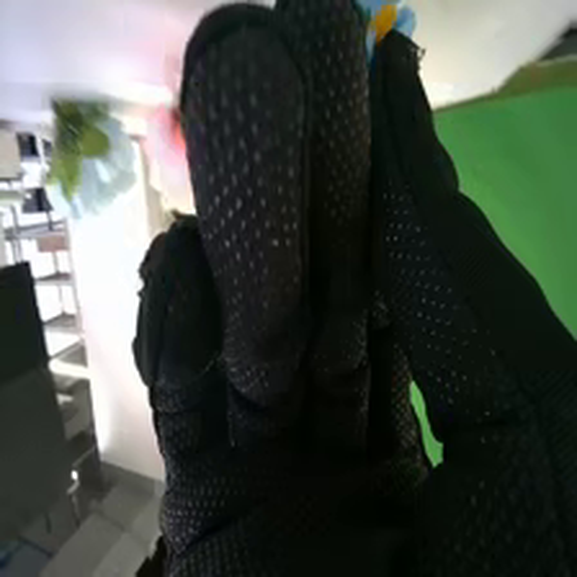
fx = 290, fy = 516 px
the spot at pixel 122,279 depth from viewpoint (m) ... 2.905
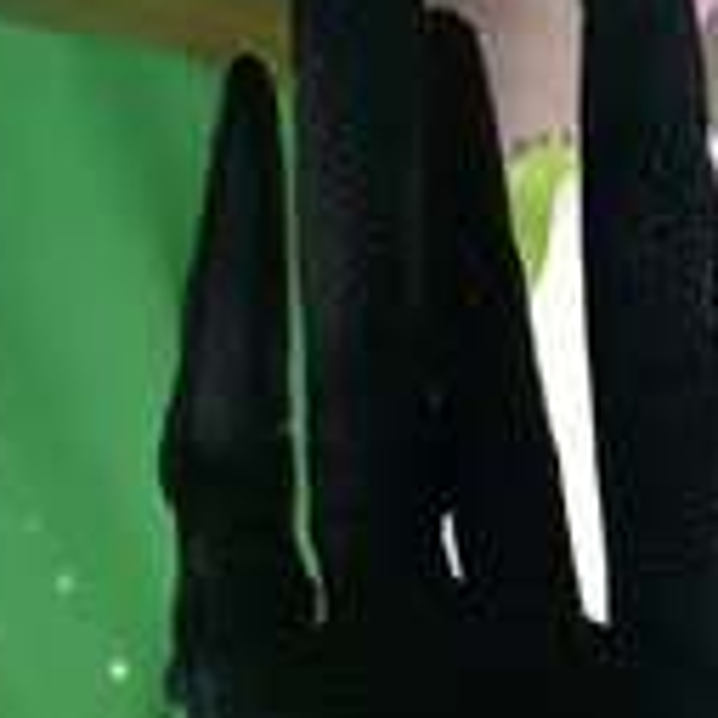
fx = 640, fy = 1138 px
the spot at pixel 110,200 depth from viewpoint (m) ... 1.205
